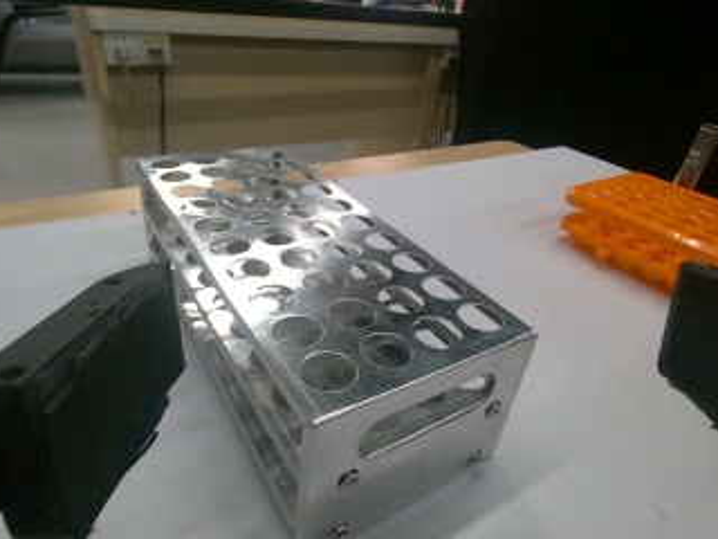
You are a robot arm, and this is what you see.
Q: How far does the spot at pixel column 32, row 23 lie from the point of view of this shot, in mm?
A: Roughly 3128 mm from the viewpoint.
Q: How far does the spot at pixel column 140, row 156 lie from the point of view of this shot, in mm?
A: Roughly 1526 mm from the viewpoint.
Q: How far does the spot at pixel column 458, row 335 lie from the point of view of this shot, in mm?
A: Roughly 187 mm from the viewpoint.
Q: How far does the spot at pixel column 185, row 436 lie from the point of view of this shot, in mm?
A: Roughly 228 mm from the viewpoint.
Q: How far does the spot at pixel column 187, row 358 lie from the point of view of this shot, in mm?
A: Roughly 273 mm from the viewpoint.
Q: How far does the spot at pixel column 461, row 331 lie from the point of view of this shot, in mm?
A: Roughly 190 mm from the viewpoint.
